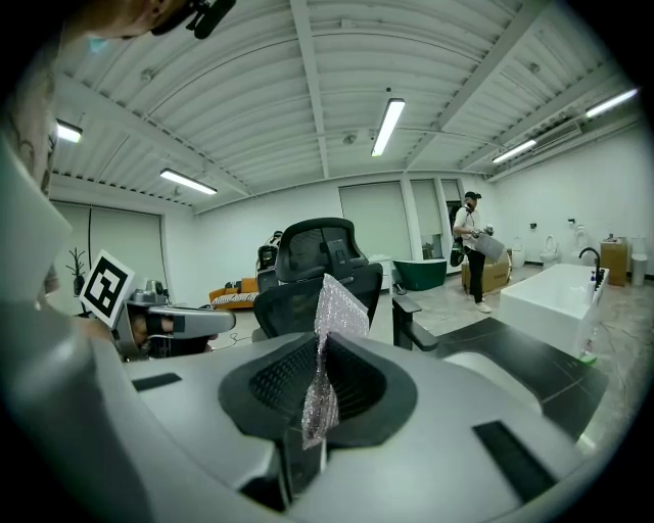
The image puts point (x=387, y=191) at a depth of 12 feet.
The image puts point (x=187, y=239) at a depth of 11 feet.
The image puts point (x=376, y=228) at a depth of 12 feet.
